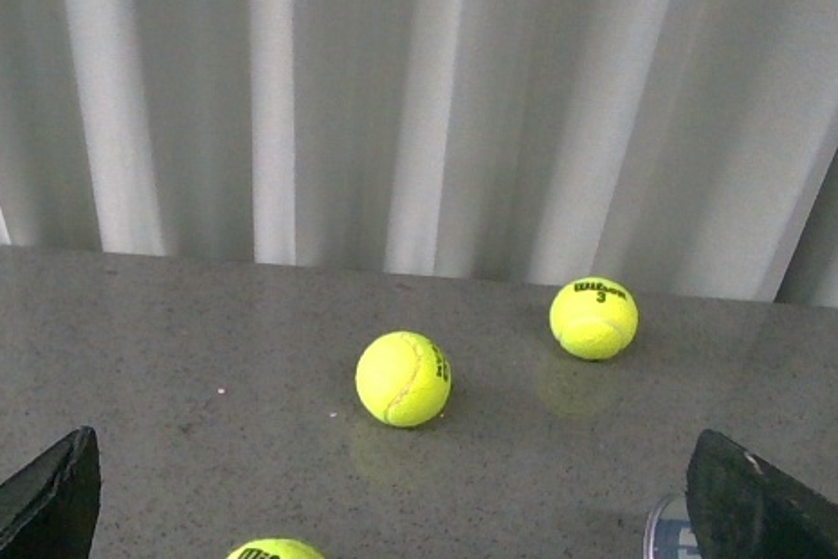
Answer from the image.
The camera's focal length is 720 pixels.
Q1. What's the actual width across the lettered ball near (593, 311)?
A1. My estimate is 0.068 meters.

